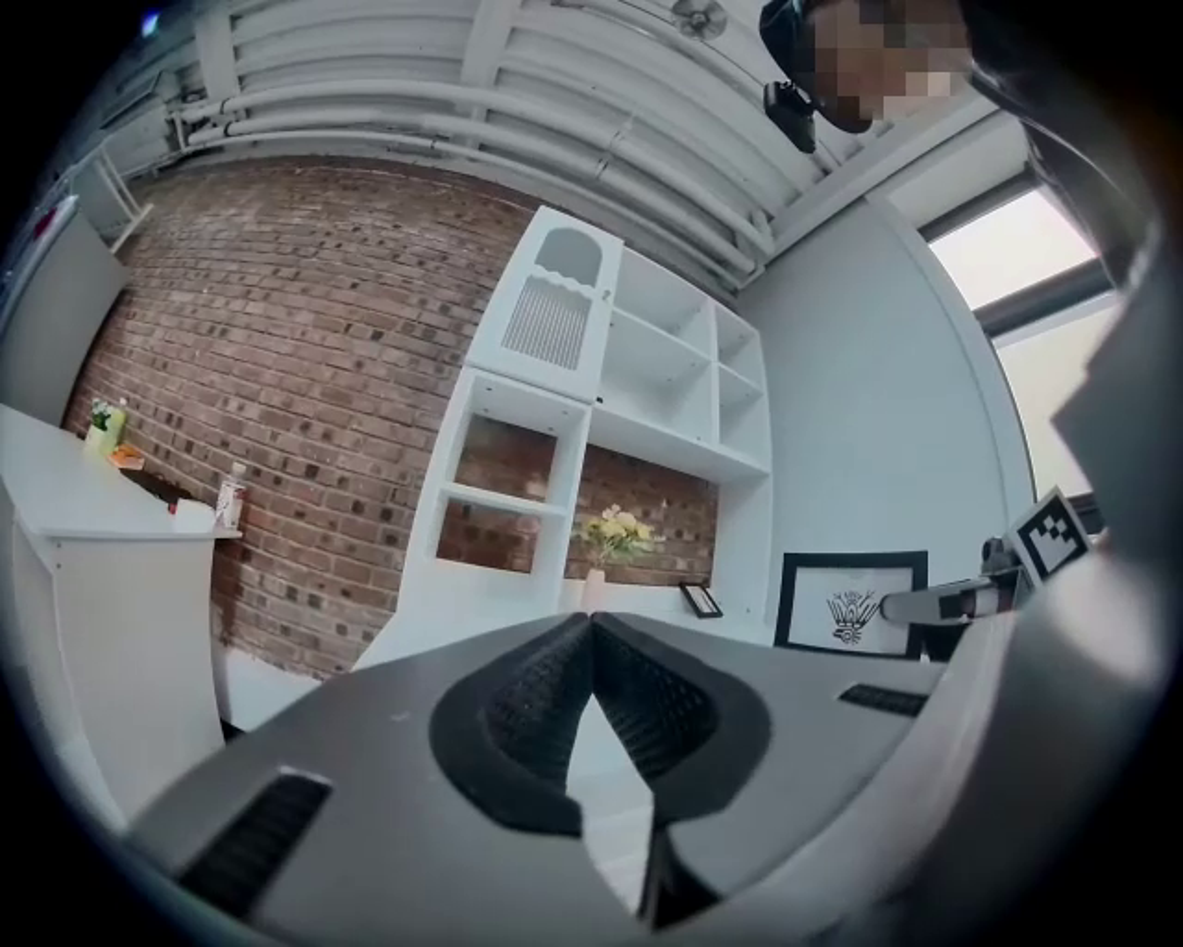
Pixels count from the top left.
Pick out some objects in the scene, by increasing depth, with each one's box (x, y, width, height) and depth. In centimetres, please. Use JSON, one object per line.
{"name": "white shelf cabinet", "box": [359, 207, 414, 461], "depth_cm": 63.6}
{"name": "pink vase", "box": [580, 568, 26, 46], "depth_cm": 67.4}
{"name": "yellow flower bouquet", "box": [577, 505, 85, 65], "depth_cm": 72.3}
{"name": "small black photo frame", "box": [678, 583, 45, 37], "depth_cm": 86.4}

